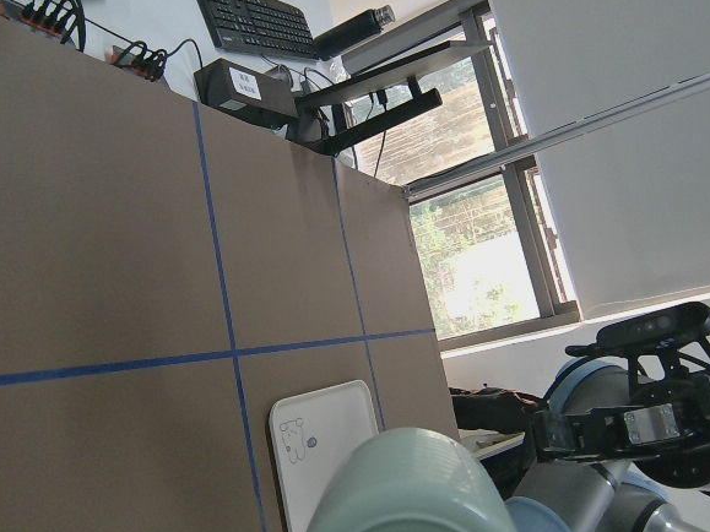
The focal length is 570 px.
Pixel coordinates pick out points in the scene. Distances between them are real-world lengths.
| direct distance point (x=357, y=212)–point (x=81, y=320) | 29.6 inches |
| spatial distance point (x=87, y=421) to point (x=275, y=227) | 18.8 inches |
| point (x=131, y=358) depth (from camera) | 26.4 inches |
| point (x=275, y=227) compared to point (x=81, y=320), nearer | point (x=81, y=320) |
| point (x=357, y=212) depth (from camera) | 50.8 inches |
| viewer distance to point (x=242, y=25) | 49.0 inches |
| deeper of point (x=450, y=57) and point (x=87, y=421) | point (x=450, y=57) |
